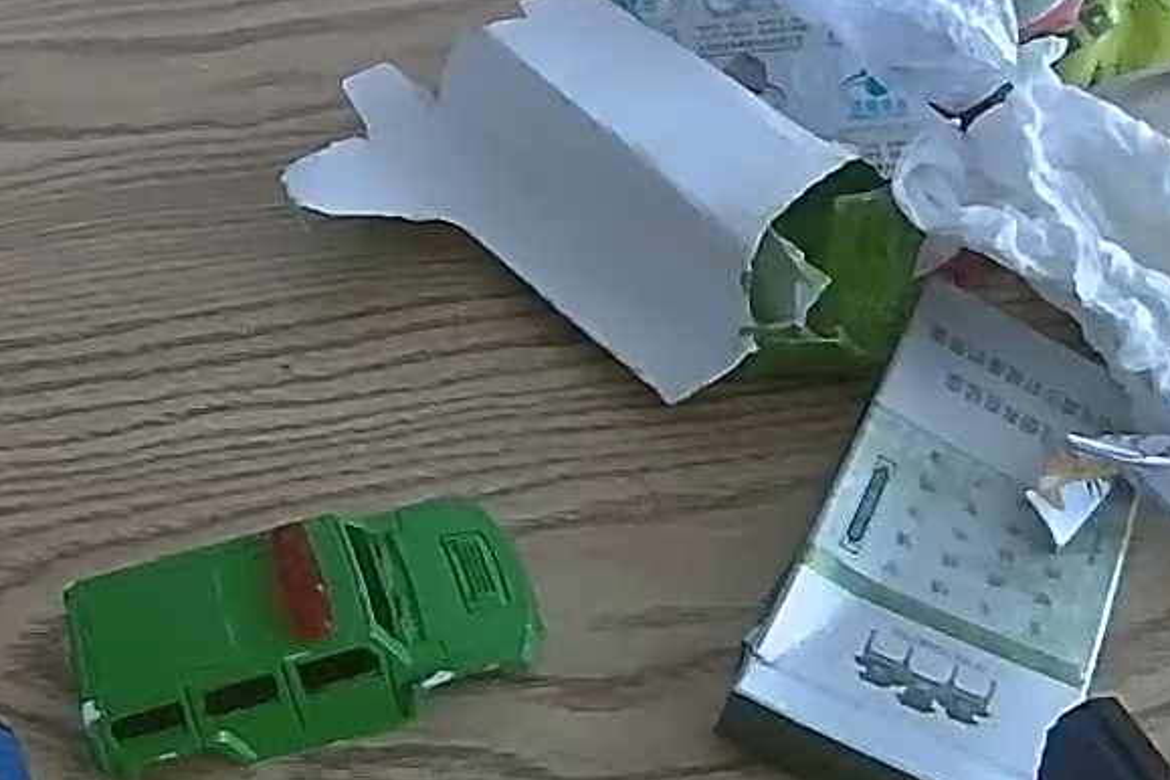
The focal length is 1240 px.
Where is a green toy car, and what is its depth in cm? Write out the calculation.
Pixel: (318, 629)
Opposite edges: (80, 689), (525, 580)
Apparent size = sqrt((525 - 80)**2 + (689 - 580)**2) = 458 px
Physical size ~ 7.7 cm
Distance from the camera = focal length * physical size / apparent size = 1240 * 7.7 / 458 = 20.8 cm
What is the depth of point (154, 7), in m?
0.347
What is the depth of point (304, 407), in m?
0.249
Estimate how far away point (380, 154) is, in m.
0.278
